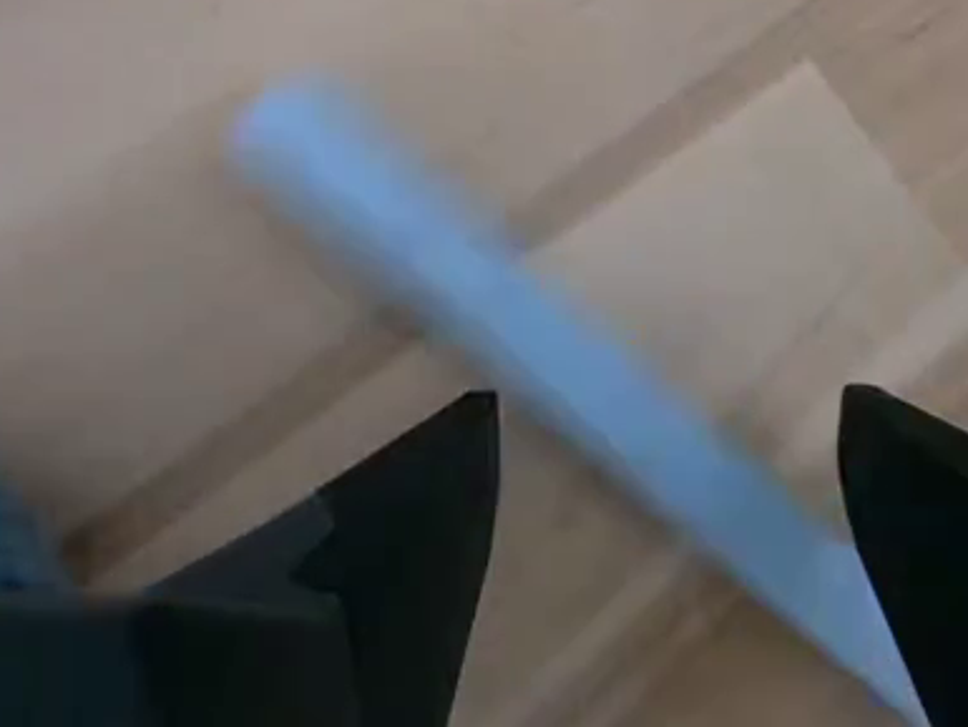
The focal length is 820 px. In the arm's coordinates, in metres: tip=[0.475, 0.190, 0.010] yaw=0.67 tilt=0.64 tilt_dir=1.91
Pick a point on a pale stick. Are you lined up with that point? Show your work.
Pale stick: pixel (539, 360)
Where the gripper would land, going straight down: (650, 422)
Gap right in the picture ≈ -0.016 m
Gap up in the picture ≈ 0.007 m
Picture right, in the arm's axes = (cos(yaw), sin(yaw)) = (cos(0.67), sin(0.67)) = (0.784, 0.621)
Picture up, in the arm's axes = (-sin(yaw), cos(yaw)) = (-0.621, 0.784)
Move = gap right × picture right + gap up × picture up = -0.016 × (0.784, 0.621) + 0.007 × (-0.621, 0.784) = (-0.017, -0.004) m
Goal = tip + move = (0.475, 0.190) + (-0.017, -0.004) = (0.458, 0.186) m
Distance to move = √((-0.017)² + (-0.004)²) = 0.017 m
Lined up (within 0.02 m)? 0.017 < 0.02, so yes
